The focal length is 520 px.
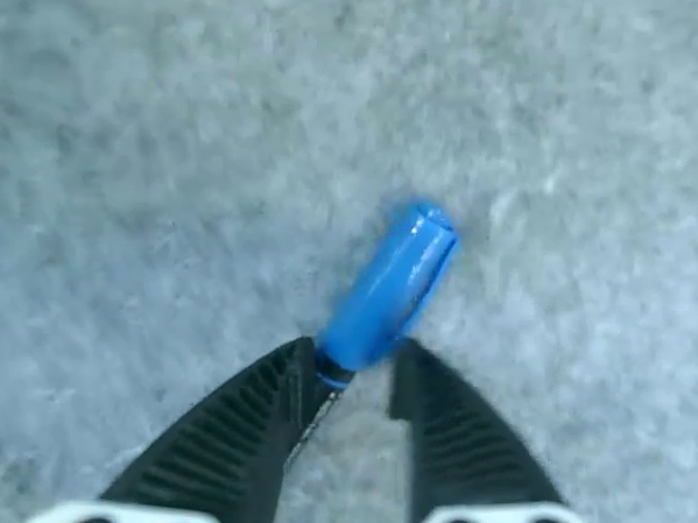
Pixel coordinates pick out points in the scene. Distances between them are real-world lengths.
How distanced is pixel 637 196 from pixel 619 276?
0.061ft

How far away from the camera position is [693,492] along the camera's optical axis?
135 millimetres

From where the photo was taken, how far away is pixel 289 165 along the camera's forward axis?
11.6 cm

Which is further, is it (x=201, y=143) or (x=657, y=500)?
(x=657, y=500)

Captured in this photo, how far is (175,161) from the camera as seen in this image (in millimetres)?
118

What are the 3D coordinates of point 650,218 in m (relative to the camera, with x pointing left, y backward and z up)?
(-0.066, -0.114, 0.009)

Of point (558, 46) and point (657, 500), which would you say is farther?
point (657, 500)

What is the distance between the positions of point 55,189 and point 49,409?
6.0 cm

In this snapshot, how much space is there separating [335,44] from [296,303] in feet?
0.192

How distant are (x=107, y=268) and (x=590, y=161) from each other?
4.43 inches

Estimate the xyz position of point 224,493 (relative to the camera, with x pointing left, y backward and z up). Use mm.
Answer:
(20, -83, -36)

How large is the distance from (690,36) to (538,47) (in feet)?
0.096

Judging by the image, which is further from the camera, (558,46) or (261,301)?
(261,301)

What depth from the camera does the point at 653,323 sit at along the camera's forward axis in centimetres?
12.2

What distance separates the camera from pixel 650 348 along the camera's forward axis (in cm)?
12.4

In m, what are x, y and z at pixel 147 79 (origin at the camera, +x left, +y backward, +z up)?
(0.043, -0.113, 0.039)

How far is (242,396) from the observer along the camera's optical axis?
0.105 meters

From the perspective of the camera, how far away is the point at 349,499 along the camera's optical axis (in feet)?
0.471

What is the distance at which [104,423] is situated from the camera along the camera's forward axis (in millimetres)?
142

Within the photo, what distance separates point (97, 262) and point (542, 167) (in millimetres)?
105

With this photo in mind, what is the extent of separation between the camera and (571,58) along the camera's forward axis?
0.344 ft
